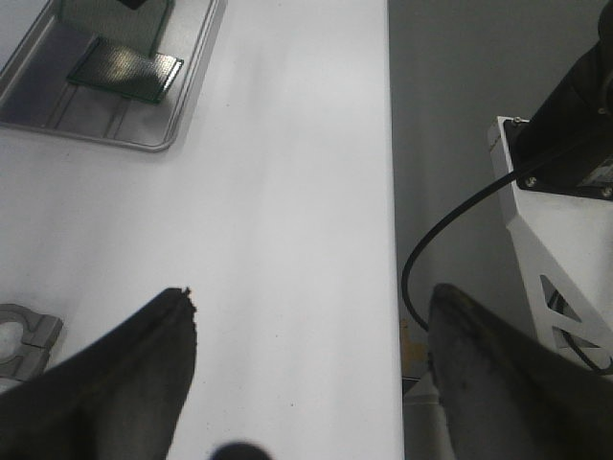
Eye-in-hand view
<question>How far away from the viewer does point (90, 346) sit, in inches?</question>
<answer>From the lens, point (90, 346) is about 3.3 inches away.</answer>
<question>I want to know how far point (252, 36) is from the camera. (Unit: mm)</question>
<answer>Looking through the camera, point (252, 36) is about 468 millimeters away.</answer>
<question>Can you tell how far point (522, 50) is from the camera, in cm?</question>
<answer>In this image, the depth of point (522, 50) is roughly 177.6 centimeters.</answer>
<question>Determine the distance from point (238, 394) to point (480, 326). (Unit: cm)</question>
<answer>A string stretched from point (238, 394) to point (480, 326) would measure 22.5 centimeters.</answer>
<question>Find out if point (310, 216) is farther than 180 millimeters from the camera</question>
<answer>yes</answer>
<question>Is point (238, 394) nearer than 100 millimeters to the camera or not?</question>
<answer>no</answer>
